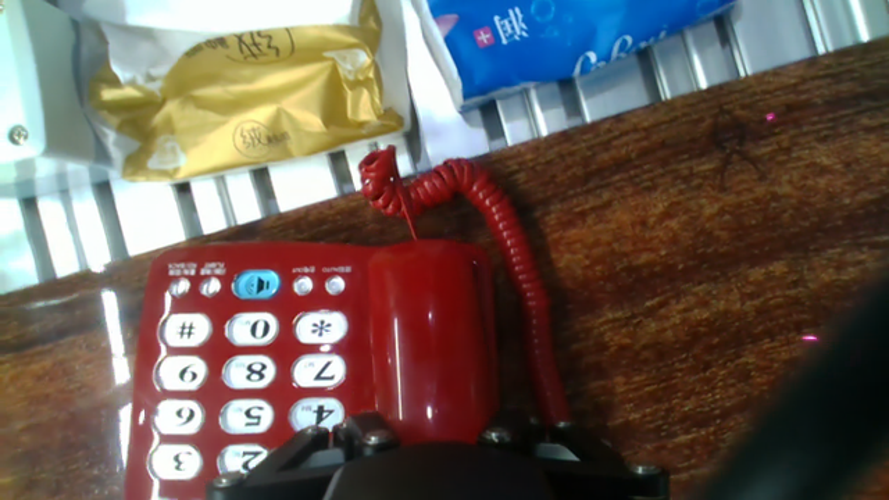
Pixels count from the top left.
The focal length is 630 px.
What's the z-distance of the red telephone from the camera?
About 28.1 centimeters.
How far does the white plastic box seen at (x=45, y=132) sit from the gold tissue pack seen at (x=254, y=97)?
About 8.3 centimeters.
